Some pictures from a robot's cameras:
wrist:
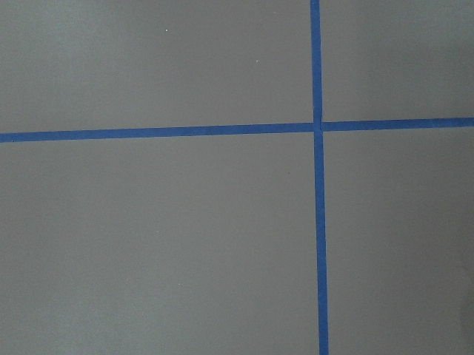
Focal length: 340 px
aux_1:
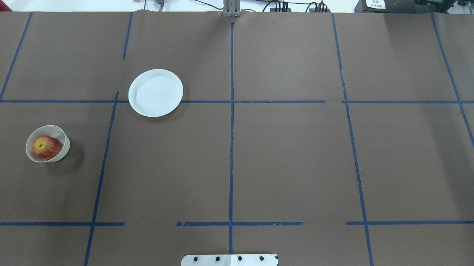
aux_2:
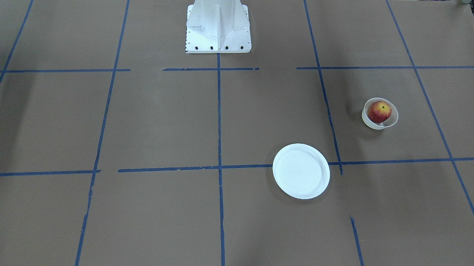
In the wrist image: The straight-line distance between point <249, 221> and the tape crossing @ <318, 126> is thirteen centimetres.
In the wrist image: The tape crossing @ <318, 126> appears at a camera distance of thirty-seven centimetres.
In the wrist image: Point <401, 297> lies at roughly thirty-seven centimetres from the camera.
